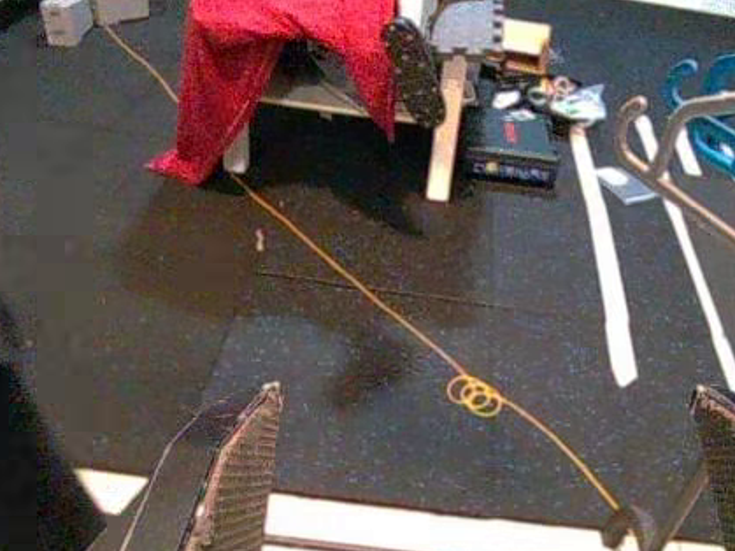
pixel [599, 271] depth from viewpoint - 140.4 cm
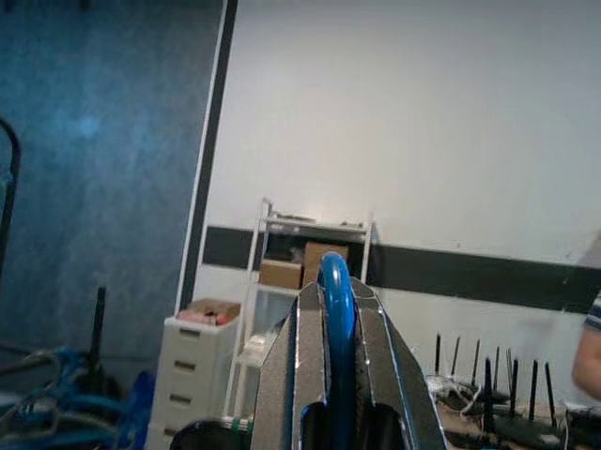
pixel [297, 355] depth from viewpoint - 7.4 cm
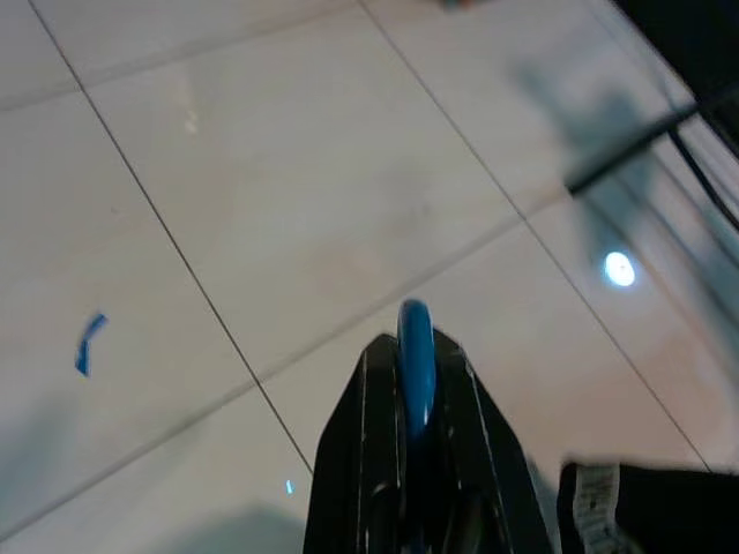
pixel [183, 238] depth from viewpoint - 69.1 cm
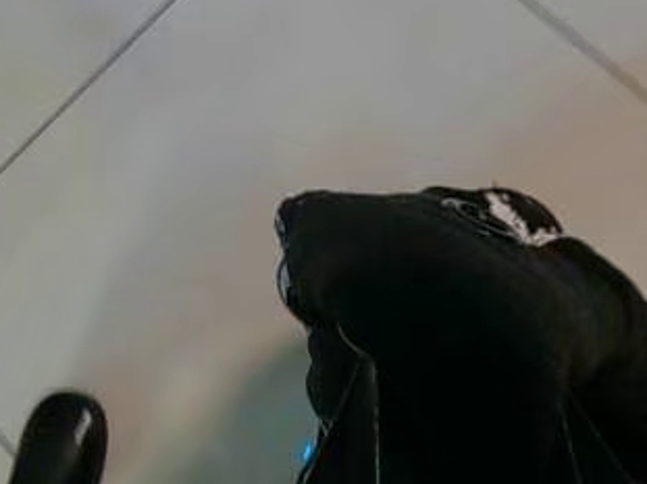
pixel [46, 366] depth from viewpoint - 67.5 cm
